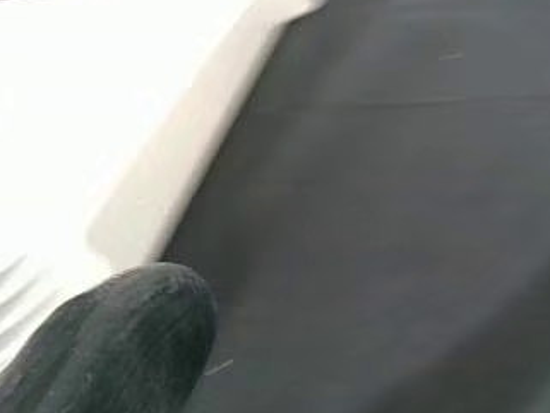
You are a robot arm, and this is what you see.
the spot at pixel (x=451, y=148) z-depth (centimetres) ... 26.1
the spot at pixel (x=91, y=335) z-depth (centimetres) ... 7.5
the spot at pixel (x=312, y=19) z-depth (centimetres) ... 42.1
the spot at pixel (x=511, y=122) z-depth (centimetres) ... 26.7
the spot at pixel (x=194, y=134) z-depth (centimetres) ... 29.3
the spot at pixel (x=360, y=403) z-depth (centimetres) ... 16.7
